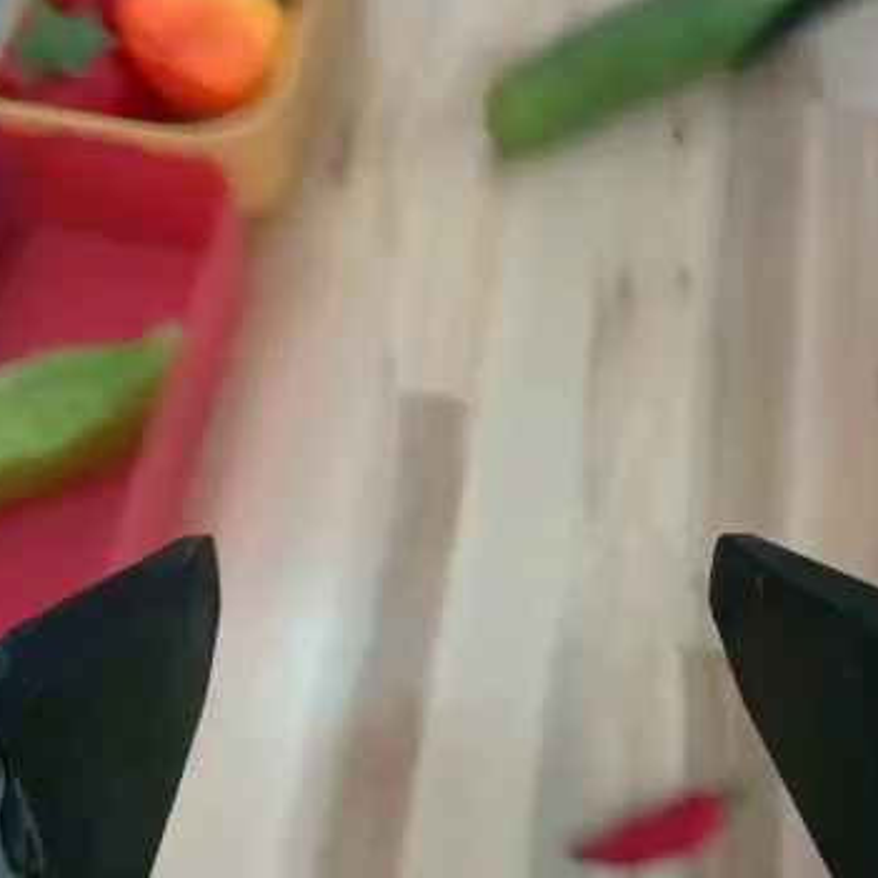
Query: Taking the yellow bin at [251, 141] as reference, does the small red chili lie to the right or left of it in the picture?
Result: Right
Query: For reaching the yellow bin at [251, 141], does the small red chili go up or down in the picture?
Result: Up
